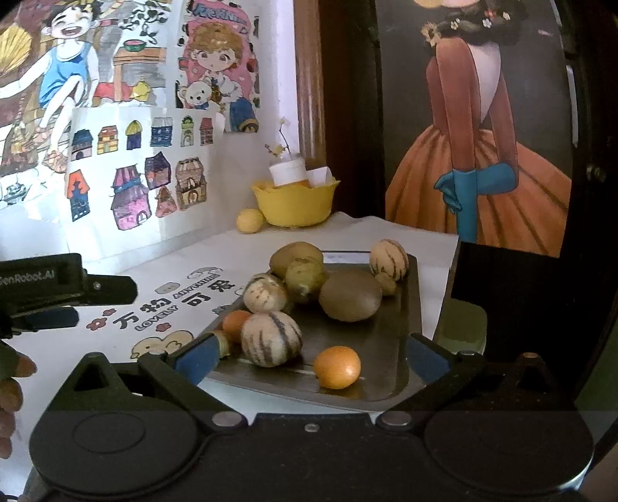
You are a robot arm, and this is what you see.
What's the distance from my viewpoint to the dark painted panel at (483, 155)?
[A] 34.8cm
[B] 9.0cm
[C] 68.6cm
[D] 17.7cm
[C] 68.6cm

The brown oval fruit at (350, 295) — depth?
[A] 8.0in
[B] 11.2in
[B] 11.2in

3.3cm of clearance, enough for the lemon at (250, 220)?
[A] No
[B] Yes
[A] No

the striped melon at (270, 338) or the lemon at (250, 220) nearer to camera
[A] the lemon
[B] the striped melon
[B] the striped melon

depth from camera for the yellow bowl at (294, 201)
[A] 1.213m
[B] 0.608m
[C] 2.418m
[B] 0.608m

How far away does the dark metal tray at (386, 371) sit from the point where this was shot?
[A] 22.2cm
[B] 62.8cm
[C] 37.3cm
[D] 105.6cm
[A] 22.2cm

